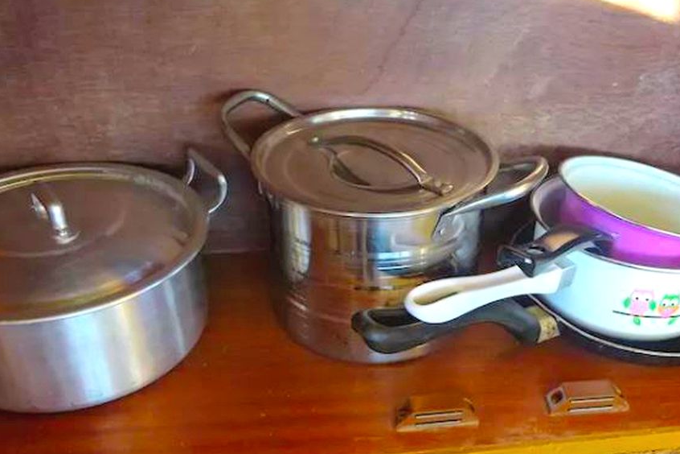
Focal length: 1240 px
The longest visible dimension of the black rubber handle grip at (x=418, y=332) is one hundred fifty-five millimetres.
A straight line from the black frying pan at (x=544, y=323) to the enamel pot with owl print at (x=582, y=284) would be forty-nine millimetres long.
Measured across, the aluminum cooking pot at (x=369, y=211) comes to two hundred twenty-four millimetres.
The z-distance from the camera to the black rubber handle grip at (x=418, y=332) is one thousand thirty-nine millimetres.
